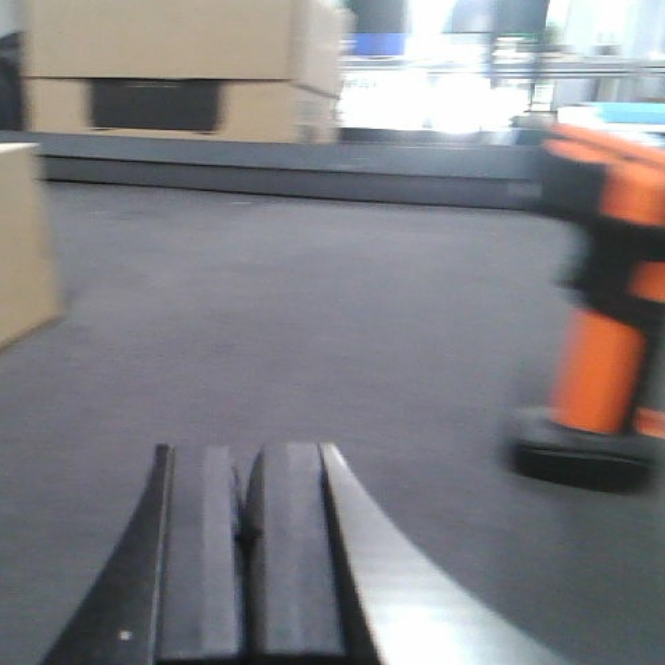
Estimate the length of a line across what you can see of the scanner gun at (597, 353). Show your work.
Actual span ~ 17.9 cm
Opposite edges: (583, 486), (621, 136)
Span in pixels = sqrt((621 - 583)**2 + (486 - 136)**2) = 352 px
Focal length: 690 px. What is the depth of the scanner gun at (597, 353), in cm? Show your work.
Depth = focal length * actual span / span in pixels = 690 * 17.9 / 352 = 35.1 cm
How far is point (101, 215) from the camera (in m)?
0.99
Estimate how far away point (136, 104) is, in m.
1.12
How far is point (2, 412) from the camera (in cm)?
46.9
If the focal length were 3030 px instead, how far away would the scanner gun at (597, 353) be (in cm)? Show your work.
Depth = focal length * actual span / span in pixels = 3030 * 17.9 / 352 = 154.1 cm
